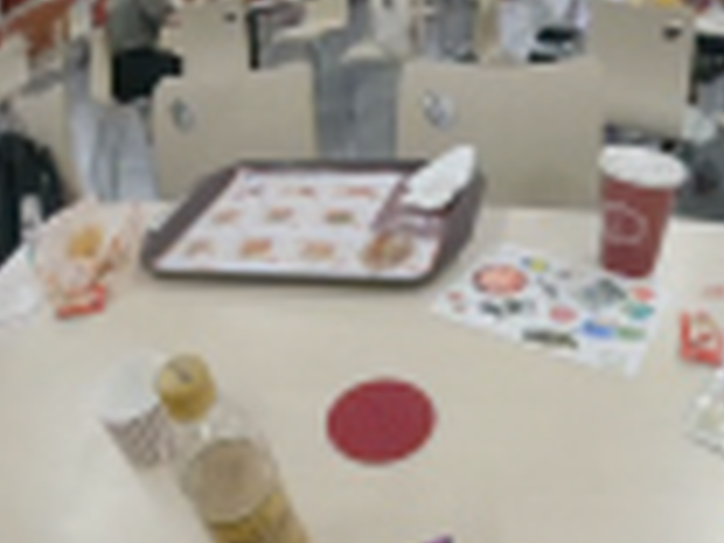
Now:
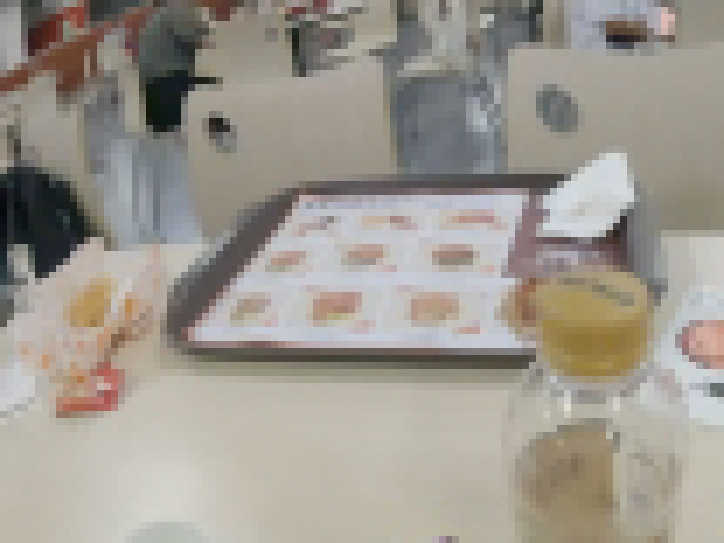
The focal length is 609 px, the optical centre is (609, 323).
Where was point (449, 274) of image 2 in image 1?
[332, 229]
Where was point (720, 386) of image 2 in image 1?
[490, 305]
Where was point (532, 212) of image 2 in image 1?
[400, 188]
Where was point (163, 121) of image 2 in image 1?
[127, 93]
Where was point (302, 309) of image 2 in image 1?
[234, 248]
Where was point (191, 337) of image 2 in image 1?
[157, 265]
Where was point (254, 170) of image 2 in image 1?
[205, 147]
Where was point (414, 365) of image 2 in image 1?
[299, 285]
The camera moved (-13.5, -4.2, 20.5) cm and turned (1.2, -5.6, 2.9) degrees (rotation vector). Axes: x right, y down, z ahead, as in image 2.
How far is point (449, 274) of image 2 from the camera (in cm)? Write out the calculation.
Same point in image 1: (332, 229)
Lens distortion: too large to triangulate
Estimated depth: about 49.8 cm
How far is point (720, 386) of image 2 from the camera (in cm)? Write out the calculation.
Same point in image 1: (490, 305)
Lens distortion: small
With the camera's turn undone = (490, 305) rotated by (-1.2, 5.6, -2.9) degrees = (550, 322)
Parallax in x = 550 - 720 = -170 px
Pixels from centre = 550 - 609 = -59 px
Depth = (focal length * move right - pixels from centre * move ahead) / parallax = (609 * (-13.5) - (-59) * 20.5) / (-170) = (-8221.5 - (-1209.5)) / (-170) = -7012 / (-170) = 41.2 cm
